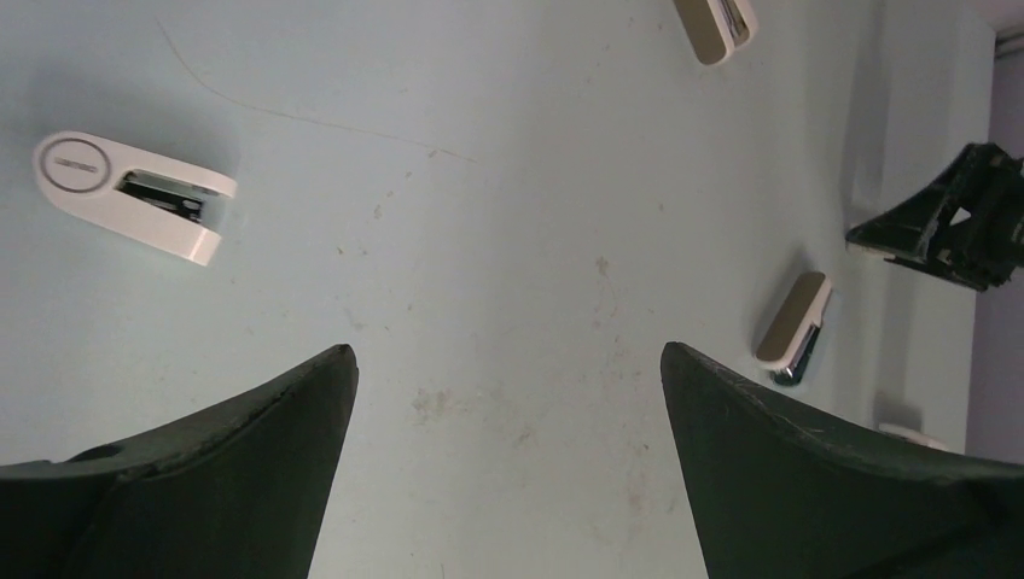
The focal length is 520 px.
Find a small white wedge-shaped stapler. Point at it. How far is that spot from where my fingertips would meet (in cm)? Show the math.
Where the fingertips would meet: pixel (507, 352), depth: about 14.9 cm
Small white wedge-shaped stapler: pixel (147, 196), depth: about 21.5 cm
Forward = object depth - fingertip depth = 21.5 - 14.9 = 6.6 cm
Right of the fingertips: about -15.2 cm
Down from the fingertips: about -5.7 cm
Straight-line distance = sqrt(forward^2 + right^2 + down^2) = sqrt(6.6^2 + (-15.2)^2 + (-5.7)^2) = 17.5 cm
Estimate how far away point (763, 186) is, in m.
0.443
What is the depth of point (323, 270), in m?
0.266
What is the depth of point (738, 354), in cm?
42.8
